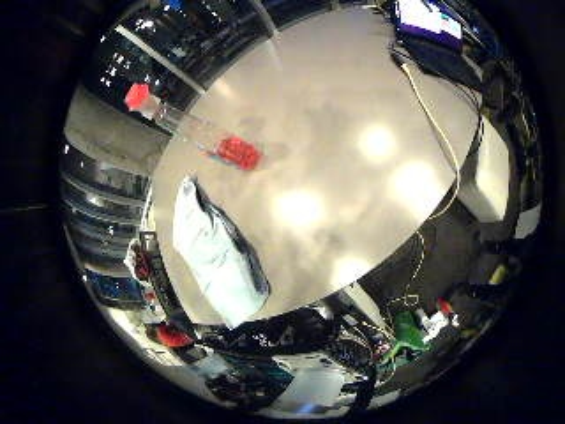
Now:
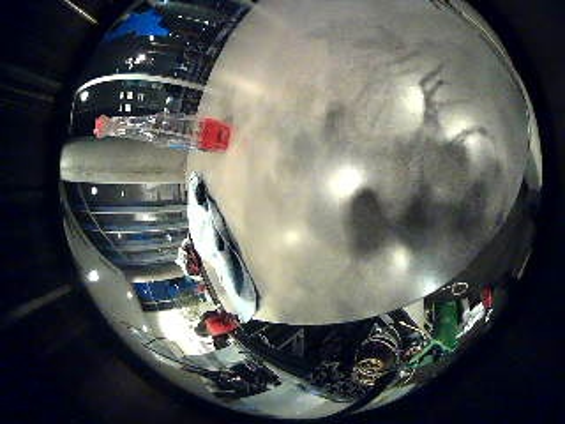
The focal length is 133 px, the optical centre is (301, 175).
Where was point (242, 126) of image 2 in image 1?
[277, 160]
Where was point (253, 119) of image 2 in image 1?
[291, 160]
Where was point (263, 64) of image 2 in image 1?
[302, 120]
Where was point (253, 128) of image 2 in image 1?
[291, 166]
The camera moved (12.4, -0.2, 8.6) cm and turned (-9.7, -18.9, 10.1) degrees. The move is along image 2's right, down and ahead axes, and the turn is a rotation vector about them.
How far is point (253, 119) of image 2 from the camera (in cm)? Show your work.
Same point in image 1: (291, 160)
Lens distortion: small
Corrected for the turn = (291, 160) rotated by (9.7, 18.9, -10.1) degrees = (331, 134)
Shift in x = 331 - 253 = 78 px
Pixels from centre = 331 - 301 = 30 px
Depth = (focal length * move right - pixels from centre * move ahead) / shift = (133 * 12.4 - 30 * 8.6) / 78 = (1649.2 - 258) / 78 = 1391.2 / 78 = 17.8 cm
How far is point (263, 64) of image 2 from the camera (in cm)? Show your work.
Same point in image 1: (302, 120)
Lens distortion: too large to triangulate
Estimated depth ≈ 16.4 cm
